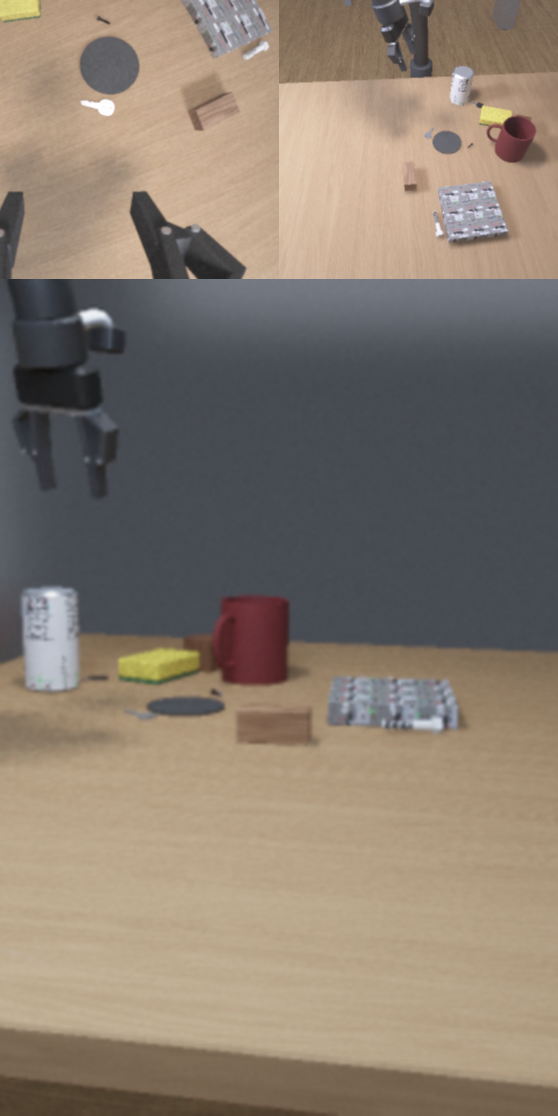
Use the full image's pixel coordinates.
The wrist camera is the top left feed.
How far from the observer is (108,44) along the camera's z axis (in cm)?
36.4

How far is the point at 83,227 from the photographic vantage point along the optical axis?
0.38 metres

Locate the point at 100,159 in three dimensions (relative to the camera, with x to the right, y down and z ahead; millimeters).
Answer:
(-58, 30, 376)

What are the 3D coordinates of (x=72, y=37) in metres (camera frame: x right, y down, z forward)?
(-0.095, -0.157, 0.356)

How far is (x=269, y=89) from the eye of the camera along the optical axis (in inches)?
17.00

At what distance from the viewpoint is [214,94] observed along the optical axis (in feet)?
1.34

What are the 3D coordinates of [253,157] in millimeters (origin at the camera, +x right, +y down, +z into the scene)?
(209, 31, 432)

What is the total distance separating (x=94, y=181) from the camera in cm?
37.7

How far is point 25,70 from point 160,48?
8.33 inches

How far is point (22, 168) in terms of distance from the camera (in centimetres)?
35.3

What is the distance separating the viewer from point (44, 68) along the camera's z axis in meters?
0.35

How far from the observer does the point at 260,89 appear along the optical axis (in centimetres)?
42.7

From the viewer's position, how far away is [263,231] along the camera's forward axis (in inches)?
17.76
